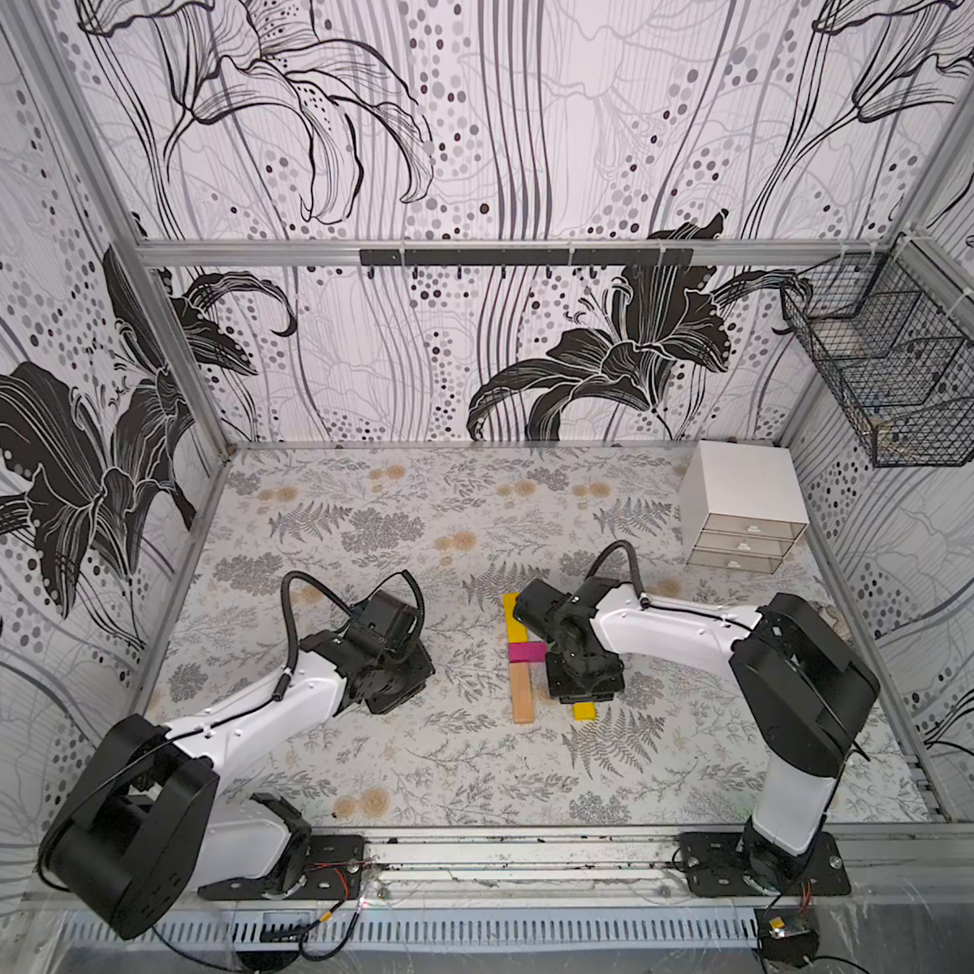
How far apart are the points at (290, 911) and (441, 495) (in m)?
0.687
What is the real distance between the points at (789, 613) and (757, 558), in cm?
53.2
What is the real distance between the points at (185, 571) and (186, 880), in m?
0.740
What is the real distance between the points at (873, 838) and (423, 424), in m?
0.993
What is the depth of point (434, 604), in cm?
100.2
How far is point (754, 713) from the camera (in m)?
0.506
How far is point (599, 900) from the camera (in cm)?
73.2
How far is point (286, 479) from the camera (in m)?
1.188
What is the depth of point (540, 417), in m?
1.233
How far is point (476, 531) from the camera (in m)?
1.102
